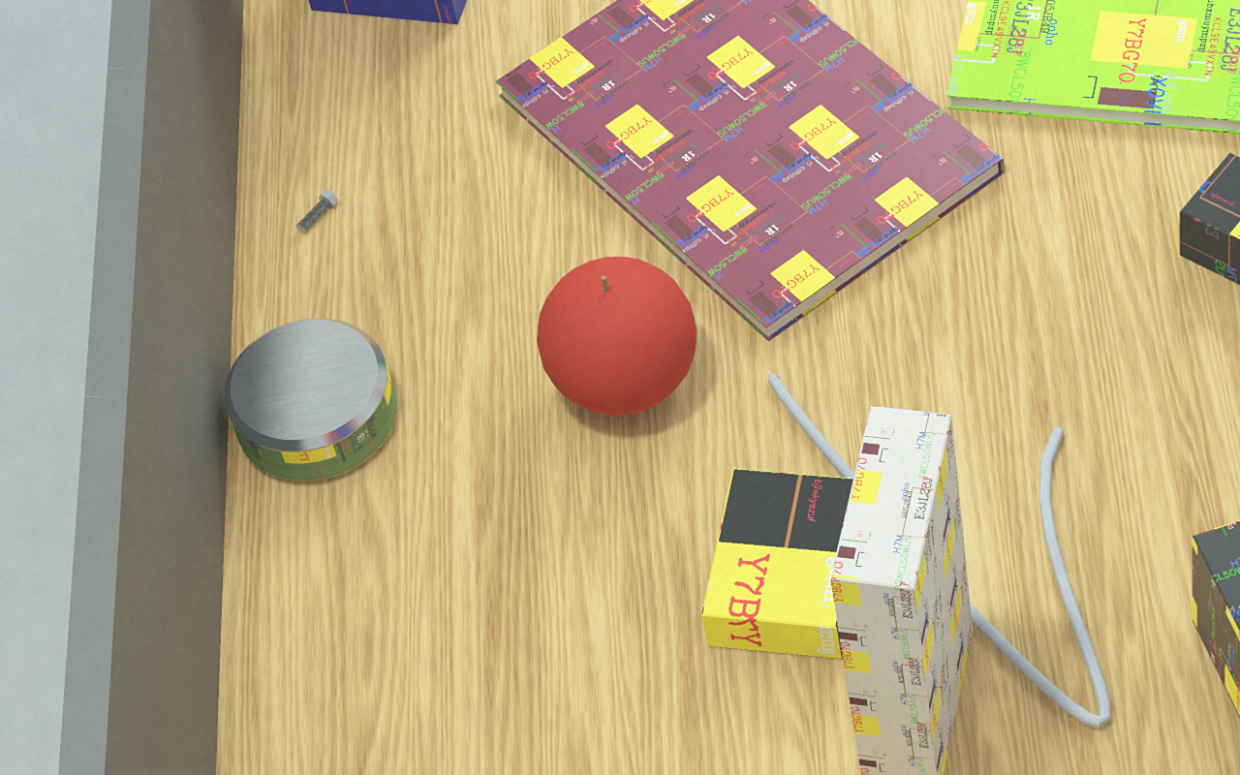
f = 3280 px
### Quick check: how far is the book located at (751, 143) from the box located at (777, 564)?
roughly 28 centimeters

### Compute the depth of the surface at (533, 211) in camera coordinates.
roughly 177 centimeters

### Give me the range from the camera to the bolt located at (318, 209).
roughly 178 centimeters

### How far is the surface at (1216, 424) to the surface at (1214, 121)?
roughly 19 centimeters

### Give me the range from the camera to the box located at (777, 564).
roughly 158 centimeters

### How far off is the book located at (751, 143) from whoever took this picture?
roughly 176 centimeters

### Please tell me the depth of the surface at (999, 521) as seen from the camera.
roughly 161 centimeters

